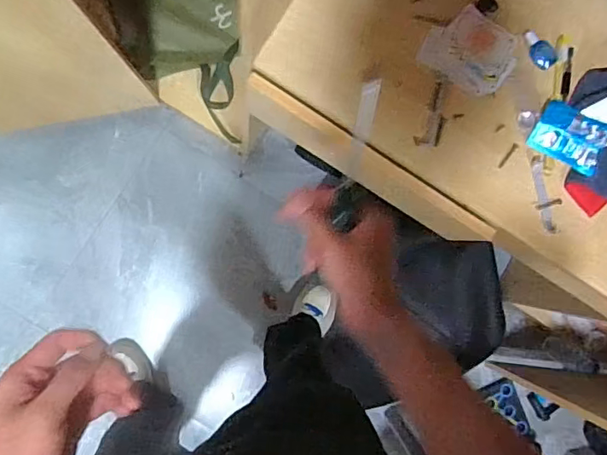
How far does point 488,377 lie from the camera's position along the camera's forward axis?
137.0cm

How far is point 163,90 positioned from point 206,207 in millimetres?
303

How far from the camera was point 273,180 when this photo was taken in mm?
1339

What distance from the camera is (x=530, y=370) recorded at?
1.387 m

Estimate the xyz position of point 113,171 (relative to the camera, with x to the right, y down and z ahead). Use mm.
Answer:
(-479, -141, 1315)

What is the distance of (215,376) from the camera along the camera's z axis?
51.55 inches

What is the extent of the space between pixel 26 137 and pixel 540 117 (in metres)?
1.168

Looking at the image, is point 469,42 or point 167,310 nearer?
point 469,42

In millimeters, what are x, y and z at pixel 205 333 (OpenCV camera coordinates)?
(-248, 270, 1317)

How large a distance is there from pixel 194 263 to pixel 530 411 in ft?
3.187

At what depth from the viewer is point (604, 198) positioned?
0.681 m

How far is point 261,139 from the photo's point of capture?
1.329m

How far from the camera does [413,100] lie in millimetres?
666

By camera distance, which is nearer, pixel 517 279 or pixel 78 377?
pixel 78 377

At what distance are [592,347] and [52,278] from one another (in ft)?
4.443

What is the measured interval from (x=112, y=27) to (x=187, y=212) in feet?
1.549

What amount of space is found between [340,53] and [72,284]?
95.9 centimetres

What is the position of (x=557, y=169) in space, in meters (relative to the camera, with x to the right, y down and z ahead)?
(0.338, -0.076, 0.676)

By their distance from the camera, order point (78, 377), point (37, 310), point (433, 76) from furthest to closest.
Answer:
1. point (37, 310)
2. point (433, 76)
3. point (78, 377)

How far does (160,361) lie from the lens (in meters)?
1.287

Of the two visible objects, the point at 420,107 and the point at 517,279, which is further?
the point at 517,279

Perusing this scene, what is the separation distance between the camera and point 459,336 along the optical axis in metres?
1.329

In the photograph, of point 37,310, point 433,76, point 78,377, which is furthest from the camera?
point 37,310
